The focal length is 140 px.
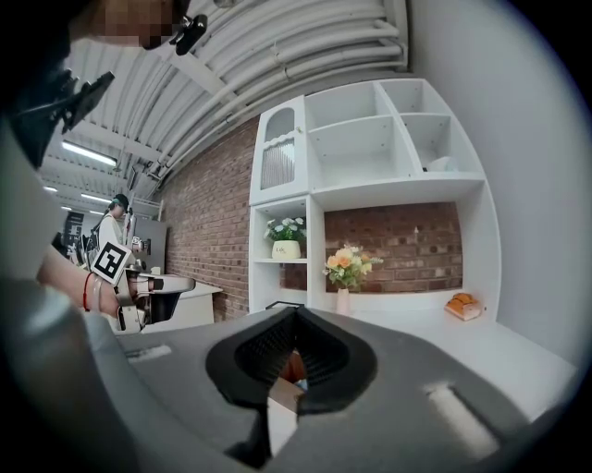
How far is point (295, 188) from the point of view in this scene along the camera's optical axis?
0.530 m

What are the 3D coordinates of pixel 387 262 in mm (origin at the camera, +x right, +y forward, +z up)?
(463, 641, -135)

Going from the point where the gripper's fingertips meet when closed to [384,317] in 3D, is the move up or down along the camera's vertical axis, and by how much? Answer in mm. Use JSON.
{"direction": "down", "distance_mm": 284}

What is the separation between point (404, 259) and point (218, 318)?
4.943ft

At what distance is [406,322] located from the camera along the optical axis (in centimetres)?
39.5

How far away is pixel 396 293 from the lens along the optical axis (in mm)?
599

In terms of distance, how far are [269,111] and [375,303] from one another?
4.032ft

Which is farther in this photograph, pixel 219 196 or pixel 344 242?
pixel 219 196

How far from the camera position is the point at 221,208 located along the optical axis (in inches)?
47.94

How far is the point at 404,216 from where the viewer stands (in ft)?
2.062

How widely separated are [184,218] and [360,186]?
2040 mm

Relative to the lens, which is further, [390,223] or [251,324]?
[390,223]

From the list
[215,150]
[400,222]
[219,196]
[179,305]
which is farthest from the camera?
[215,150]

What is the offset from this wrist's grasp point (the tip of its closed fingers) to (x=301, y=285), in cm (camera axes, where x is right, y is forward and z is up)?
(2.9, 71.0, -24.0)

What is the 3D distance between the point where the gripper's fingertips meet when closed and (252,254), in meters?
0.532

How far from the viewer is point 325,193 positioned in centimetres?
51.8

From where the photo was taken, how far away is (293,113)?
1.991 feet

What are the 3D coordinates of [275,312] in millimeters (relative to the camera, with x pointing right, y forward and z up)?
(-17, 96, -57)

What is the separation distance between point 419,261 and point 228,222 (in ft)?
4.509

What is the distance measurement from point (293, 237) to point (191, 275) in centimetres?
144.9

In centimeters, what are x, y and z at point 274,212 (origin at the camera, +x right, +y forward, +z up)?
(-11.5, 68.5, 11.9)

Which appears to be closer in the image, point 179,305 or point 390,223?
point 390,223

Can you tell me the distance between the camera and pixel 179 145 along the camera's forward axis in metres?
1.492

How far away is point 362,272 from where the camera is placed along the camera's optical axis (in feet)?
1.627

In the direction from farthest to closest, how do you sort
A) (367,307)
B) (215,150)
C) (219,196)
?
(215,150) → (219,196) → (367,307)

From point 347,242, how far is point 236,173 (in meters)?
1.163

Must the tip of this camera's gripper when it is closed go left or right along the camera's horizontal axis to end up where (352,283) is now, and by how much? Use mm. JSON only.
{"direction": "right", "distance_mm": 207}
